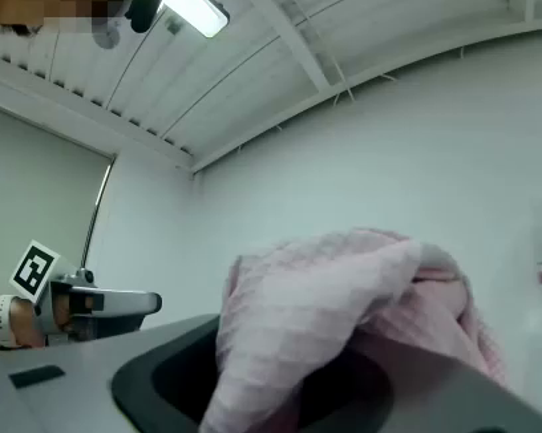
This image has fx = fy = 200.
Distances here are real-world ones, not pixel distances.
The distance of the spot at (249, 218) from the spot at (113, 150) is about 1.64 metres.
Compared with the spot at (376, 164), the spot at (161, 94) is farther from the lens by 0.30 metres.
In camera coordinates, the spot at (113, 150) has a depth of 1.71 metres.
